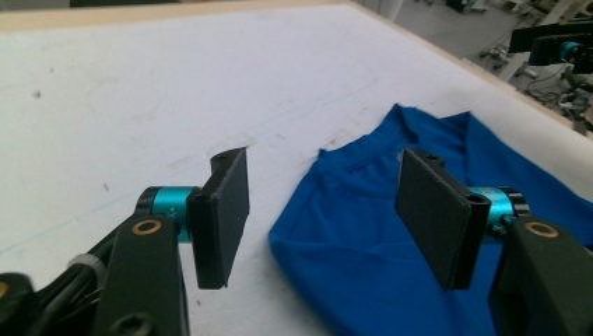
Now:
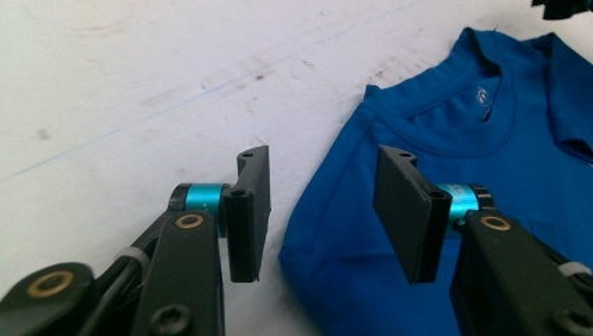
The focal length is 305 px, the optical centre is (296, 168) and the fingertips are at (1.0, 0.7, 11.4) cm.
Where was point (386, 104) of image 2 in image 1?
[333, 162]
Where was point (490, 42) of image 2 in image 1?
[411, 116]
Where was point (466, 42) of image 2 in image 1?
[394, 115]
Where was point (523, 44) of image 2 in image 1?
[440, 119]
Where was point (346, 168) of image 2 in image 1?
[304, 206]
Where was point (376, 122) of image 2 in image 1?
[326, 175]
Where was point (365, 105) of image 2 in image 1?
[318, 163]
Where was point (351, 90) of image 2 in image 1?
[311, 153]
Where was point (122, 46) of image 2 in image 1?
[153, 129]
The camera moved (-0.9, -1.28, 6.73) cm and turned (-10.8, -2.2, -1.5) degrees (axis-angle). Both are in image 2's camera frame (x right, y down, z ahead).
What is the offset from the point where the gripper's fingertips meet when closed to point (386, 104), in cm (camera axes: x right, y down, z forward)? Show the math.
Same point in image 1: (333, 162)
Lens distortion: small
With the camera's turn undone = (333, 162) rotated by (10.8, 2.2, 1.5) degrees = (347, 105)
Disparity in x = 347 − 386 = -39 px
Pixels from centre = 347 − 296 = 51 px
Depth = (focal length × move right − pixels from centre × move ahead) ÷ disparity = (305 × (-0.9) − 51 × 6.73) ÷ (-39) = (-274.5 − 343.23) ÷ (-39) = -617.73 ÷ (-39) = 15.8 cm
Right of the camera = (x − centre x) × depth ÷ focal length = (386 − 296) × 15.8 ÷ 305 = 4.7 cm
Down from the camera = (y − centre y) × depth ÷ focal length = (104 − 168) × 15.8 ÷ 305 = -3.3 cm
From the fingertips = (right, down, depth) − fingertips = (4.7, -3.3, 15.8) − (1.0, 0.7, 11.4) = (3.7, -4.0, 4.4) cm
Is that point where the fingertips would close? no
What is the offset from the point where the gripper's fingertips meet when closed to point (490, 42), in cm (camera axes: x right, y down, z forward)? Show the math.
Same point in image 1: (411, 116)
Lens distortion: small
With the camera's turn undone = (411, 116) rotated by (10.8, 2.2, 1.5) degrees = (433, 56)
Disparity in x = 433 − 490 = -57 px
Pixels from centre = 433 − 296 = 137 px
Depth = (focal length × move right − pixels from centre × move ahead) ÷ disparity = (305 × (-0.9) − 137 × 6.73) ÷ (-57) = (-274.5 − 922.01) ÷ (-57) = -1196.51 ÷ (-57) = 21.0 cm
Right of the camera ≈ 13.5 cm
Down from the camera ≈ -8.8 cm
From the fingertips = (right, down, depth) − fingertips = (13.5, -8.8, 21.0) − (1.0, 0.7, 11.4) = (12.5, -9.5, 9.6) cm
Is that point where the fingertips would close? no
